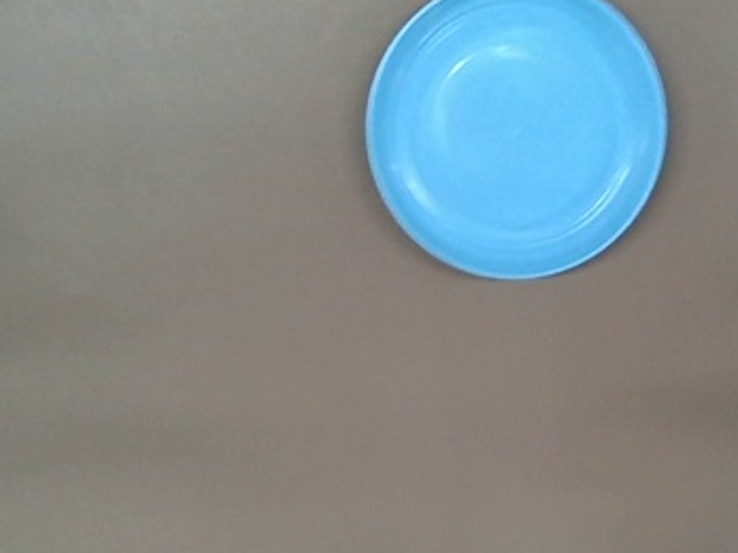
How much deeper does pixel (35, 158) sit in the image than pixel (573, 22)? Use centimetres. 10.2
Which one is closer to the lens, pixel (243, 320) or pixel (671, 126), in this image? pixel (671, 126)
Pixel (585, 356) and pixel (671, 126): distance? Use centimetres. 17.7
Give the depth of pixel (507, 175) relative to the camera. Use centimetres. 57.8
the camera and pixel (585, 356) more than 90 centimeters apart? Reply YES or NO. NO.
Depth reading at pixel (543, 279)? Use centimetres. 59.5
